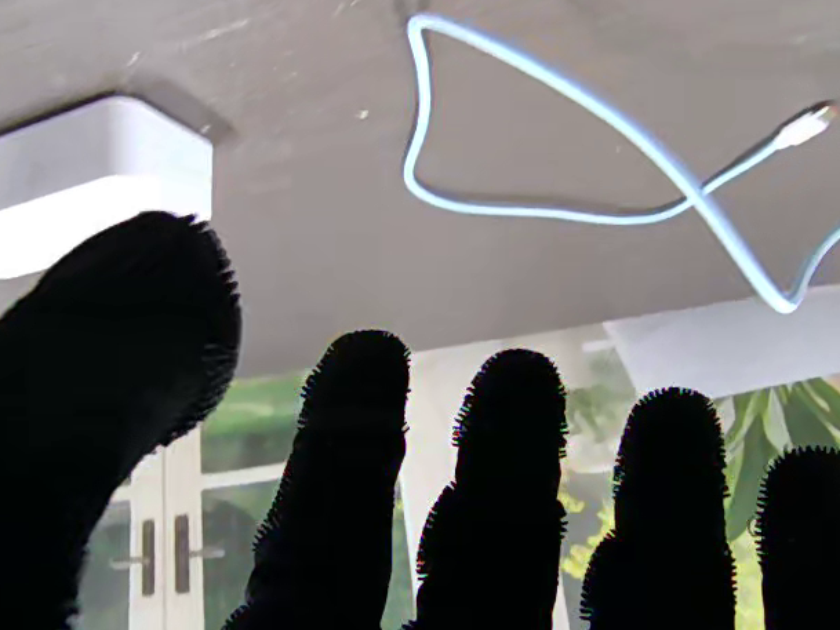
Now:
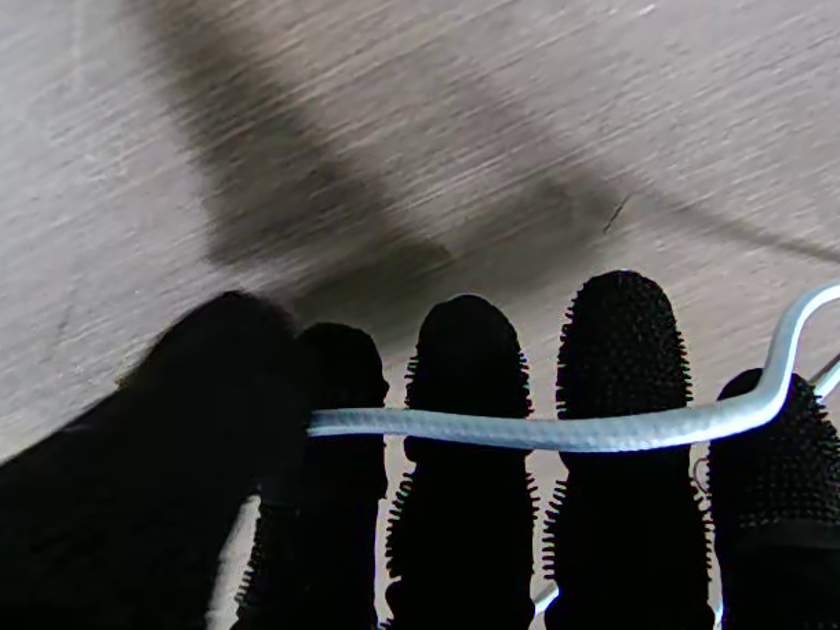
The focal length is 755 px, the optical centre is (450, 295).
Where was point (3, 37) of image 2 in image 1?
out of view
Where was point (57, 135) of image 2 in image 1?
out of view
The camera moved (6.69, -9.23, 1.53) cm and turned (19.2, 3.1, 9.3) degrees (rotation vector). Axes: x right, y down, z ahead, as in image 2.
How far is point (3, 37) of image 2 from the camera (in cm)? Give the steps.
Same point in image 1: out of view, so can't triangulate
Estimated depth ≈ 8.1 cm
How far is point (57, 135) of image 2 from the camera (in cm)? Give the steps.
Same point in image 1: out of view, so can't triangulate
Estimated depth ≈ 9.2 cm
